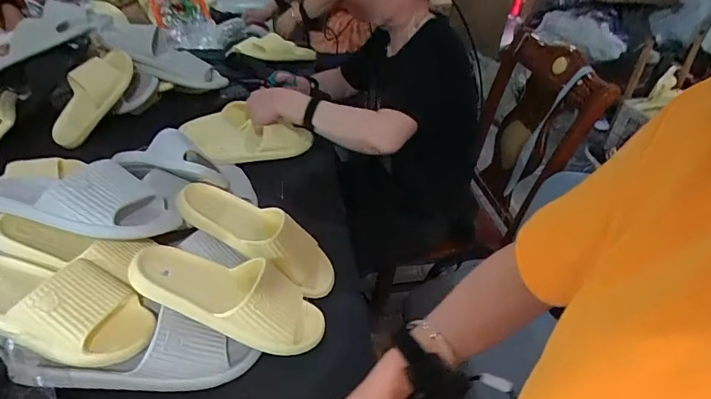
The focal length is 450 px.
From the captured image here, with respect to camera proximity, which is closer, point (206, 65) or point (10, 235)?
point (10, 235)

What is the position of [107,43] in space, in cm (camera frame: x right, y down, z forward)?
(-65.0, -40.8, 117.1)

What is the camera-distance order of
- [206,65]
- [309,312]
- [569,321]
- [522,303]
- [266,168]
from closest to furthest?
[569,321] < [522,303] < [309,312] < [266,168] < [206,65]

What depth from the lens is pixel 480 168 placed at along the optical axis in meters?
1.499

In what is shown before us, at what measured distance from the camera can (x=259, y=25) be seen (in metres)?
2.237

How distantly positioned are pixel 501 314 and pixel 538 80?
109.4 centimetres

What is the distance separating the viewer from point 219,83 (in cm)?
118.9

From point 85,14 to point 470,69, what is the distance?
120.6 centimetres

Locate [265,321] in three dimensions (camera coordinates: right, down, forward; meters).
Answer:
(-0.115, 0.155, 0.568)

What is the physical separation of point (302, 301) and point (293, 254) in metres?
0.073

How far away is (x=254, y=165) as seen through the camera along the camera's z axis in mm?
962

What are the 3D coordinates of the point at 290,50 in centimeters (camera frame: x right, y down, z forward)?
(-21.7, -49.7, 149.4)

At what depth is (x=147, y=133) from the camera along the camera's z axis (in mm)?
1210

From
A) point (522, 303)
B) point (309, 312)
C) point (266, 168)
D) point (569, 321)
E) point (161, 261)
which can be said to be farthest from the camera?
point (266, 168)

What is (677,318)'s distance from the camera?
0.169 m

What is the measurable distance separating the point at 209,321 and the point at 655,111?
2426 mm

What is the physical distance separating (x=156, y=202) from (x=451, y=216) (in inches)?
39.33

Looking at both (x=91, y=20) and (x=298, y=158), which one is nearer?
(x=298, y=158)

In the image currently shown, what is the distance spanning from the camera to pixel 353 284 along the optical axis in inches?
50.45

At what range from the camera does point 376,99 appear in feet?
4.167

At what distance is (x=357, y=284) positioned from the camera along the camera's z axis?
4.231 ft

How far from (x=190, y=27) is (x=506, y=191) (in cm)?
135.3

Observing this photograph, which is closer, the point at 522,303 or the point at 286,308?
the point at 522,303
